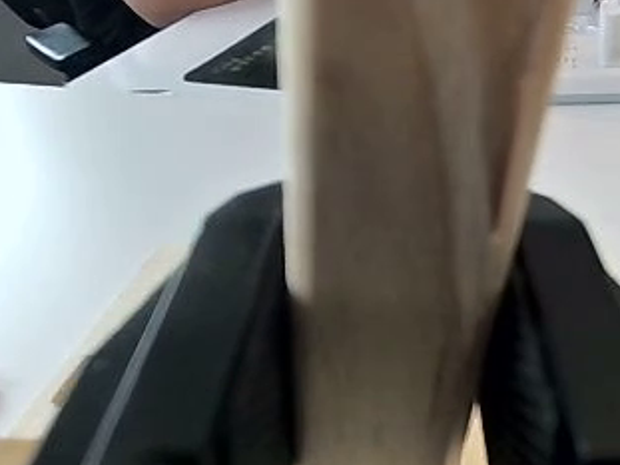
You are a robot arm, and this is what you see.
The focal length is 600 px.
I want to know how far the spot at pixel (62, 322) is from the camera. -> The spot at pixel (62, 322) has a depth from the camera of 0.411 m.
In this photo, does the spot at pixel (345, 302) lie less than 0.042 m from the point the shot was taken from? Reply YES or NO. -> NO
How far into the scene is the spot at pixel (407, 428), counting from the camera? -> Measured from the camera, the spot at pixel (407, 428) is 0.074 m away.
Camera distance of the spot at pixel (571, 244)? -> The depth of the spot at pixel (571, 244) is 0.066 m.
what's the real distance the spot at pixel (62, 322) to the spot at pixel (571, 244) -> The straight-line distance between the spot at pixel (62, 322) and the spot at pixel (571, 244) is 0.394 m.
Find the distance between the spot at pixel (94, 92) and the camera. -> From where the picture was taken, the spot at pixel (94, 92) is about 0.723 m away.
What depth does the camera see the spot at pixel (609, 132) at? -> The picture puts the spot at pixel (609, 132) at a depth of 0.431 m.
